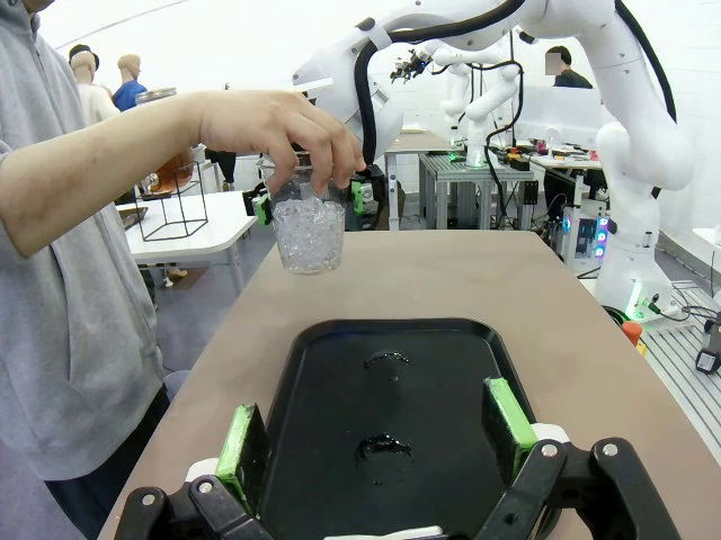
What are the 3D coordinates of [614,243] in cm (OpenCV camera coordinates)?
(51.3, -6.8, 71.9)

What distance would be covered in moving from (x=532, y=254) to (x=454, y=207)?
77.74 inches

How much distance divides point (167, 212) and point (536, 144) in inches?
82.85

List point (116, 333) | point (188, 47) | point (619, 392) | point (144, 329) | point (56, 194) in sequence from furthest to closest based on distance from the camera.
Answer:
point (188, 47), point (144, 329), point (116, 333), point (619, 392), point (56, 194)

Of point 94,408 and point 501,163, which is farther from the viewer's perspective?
point 501,163

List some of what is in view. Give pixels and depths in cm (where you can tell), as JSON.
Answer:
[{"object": "white side table", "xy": [193, 241], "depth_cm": 90.3}, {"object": "black wire stand", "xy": [170, 215]}]

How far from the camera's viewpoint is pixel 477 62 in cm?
202.2

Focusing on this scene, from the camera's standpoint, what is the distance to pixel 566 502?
0.307 feet

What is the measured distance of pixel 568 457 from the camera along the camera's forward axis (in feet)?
0.314

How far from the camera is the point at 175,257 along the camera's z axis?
877 millimetres

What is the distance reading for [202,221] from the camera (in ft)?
3.434

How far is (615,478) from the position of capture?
81mm

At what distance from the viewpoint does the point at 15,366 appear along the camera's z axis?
32.0cm

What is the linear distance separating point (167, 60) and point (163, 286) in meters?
2.438

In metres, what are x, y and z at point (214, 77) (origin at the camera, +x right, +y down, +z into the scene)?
(-1.466, -1.990, 3.543)

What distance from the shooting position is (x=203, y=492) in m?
0.093

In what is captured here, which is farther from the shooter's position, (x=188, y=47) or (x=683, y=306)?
(x=188, y=47)

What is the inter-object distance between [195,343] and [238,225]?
55.15 inches
